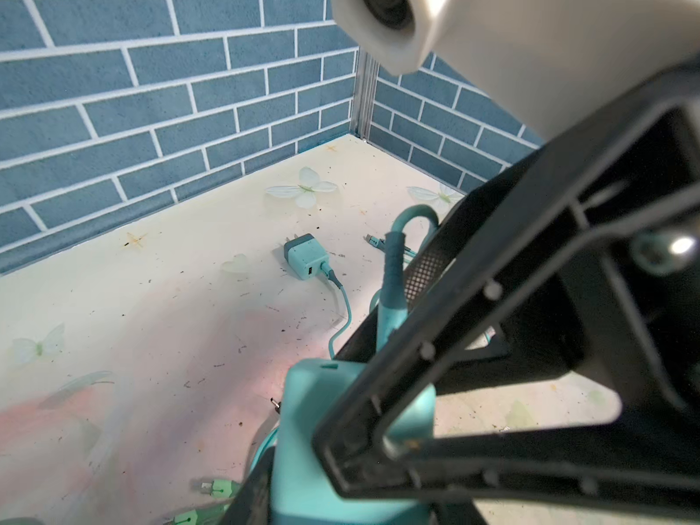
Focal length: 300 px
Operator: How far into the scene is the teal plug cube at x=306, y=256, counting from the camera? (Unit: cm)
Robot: The teal plug cube at x=306, y=256 sits about 36.6 centimeters away.
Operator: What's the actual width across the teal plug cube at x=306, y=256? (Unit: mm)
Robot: Something like 46 millimeters.
